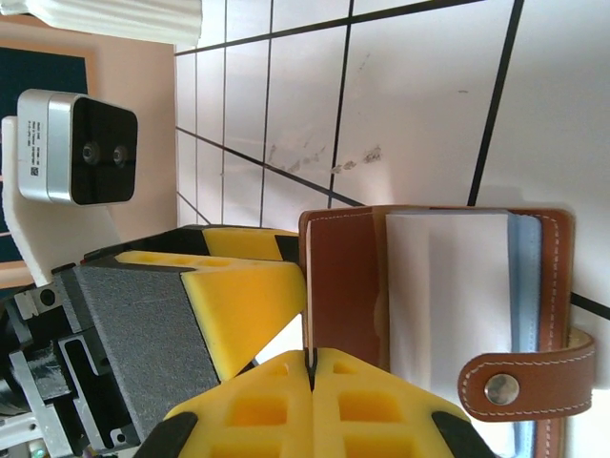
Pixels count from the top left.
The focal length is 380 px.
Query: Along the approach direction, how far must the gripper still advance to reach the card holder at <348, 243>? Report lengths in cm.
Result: I'd say 5.7 cm.
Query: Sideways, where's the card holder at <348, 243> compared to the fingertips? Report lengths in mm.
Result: Estimate: 14 mm to the right.
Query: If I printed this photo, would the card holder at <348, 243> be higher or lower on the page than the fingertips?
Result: The card holder at <348, 243> is higher in the photo.
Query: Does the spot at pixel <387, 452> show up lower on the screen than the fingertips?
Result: Yes.
